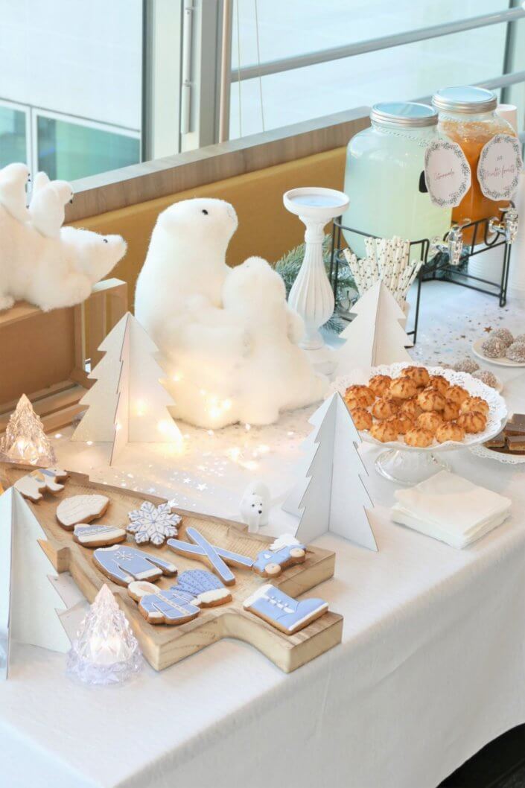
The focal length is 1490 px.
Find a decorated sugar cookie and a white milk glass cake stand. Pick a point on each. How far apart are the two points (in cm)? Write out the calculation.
Decorated sugar cookie: pixel (211, 555), depth ≈ 214.5 cm
White milk glass cake stand: pixel (314, 269), depth ≈ 276.3 cm
Offset in the image plane ≈ 49.4 cm
Depth offset = 276.3 - 214.5 = 61.8 cm
Total distance = √(offset in the image plane² + depth offset²) = √(49.4² + 61.8²) = 79.1 cm
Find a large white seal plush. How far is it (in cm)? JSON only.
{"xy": [220, 323], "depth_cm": 255.2}
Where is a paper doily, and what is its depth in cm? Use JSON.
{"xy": [453, 379], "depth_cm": 252.8}
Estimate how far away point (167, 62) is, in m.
3.681
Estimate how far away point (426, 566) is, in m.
2.232
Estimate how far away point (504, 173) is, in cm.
303.5
